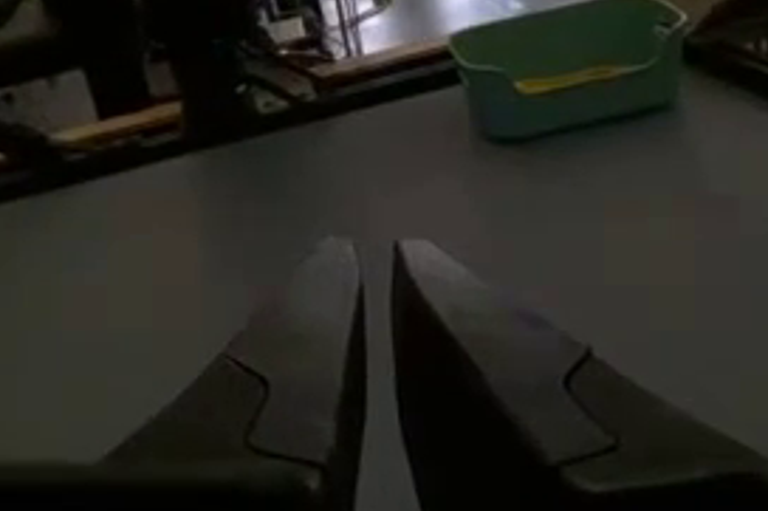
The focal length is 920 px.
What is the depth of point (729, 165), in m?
0.53
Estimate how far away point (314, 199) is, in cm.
62.0
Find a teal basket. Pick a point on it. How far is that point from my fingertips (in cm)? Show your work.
Where the fingertips would meet: pixel (384, 280), depth: about 10.9 cm
Teal basket: pixel (605, 83), depth: about 62.3 cm
Forward = object depth - fingertip depth = 62.3 - 10.9 = 51.4 cm
Right of the fingertips: about 20.0 cm
Down from the fingertips: about -4.6 cm
Distance = sqrt(forward^2 + right^2 + down^2) = sqrt(51.4^2 + 20.0^2 + (-4.6)^2) = 55.3 cm
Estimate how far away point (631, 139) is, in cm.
59.5
